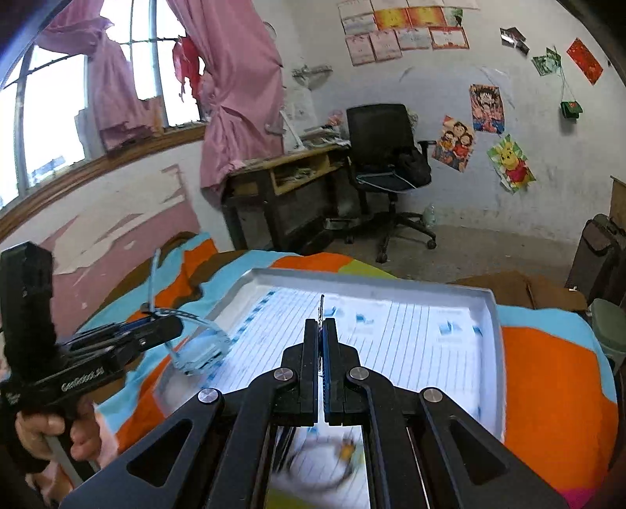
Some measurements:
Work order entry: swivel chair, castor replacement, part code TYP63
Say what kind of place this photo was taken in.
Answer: It was taken in a lived-in room, seemingly a bedroom, with worn walls.
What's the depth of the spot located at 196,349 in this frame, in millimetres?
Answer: 187
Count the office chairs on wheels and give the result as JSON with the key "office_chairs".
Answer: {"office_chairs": 1}
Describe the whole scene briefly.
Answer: Black gripper jaws reach over a pale tray with a striped lining, which rests on a colourful striped cover, while a hand holds another black gripper device at the left. Behind it are a wooden desk, a black office chair and a window with pink curtains. Pictures and paper decorations hang on the worn, pale wall.
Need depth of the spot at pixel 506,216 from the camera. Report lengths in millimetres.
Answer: 1376
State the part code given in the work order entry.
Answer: The part code is TYP63.
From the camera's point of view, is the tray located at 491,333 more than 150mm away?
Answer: Yes
